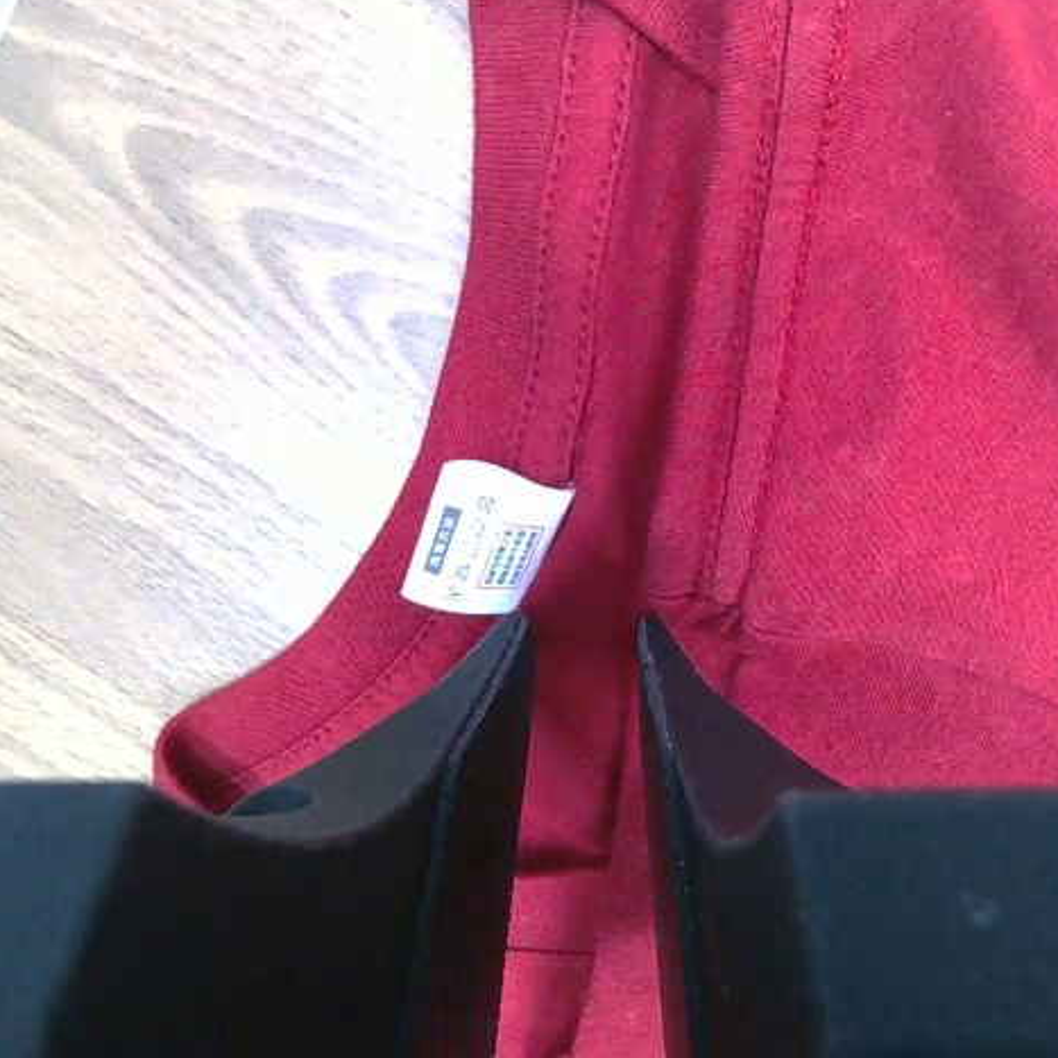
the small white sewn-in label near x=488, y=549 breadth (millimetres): 20
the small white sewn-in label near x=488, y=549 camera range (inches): 5.7
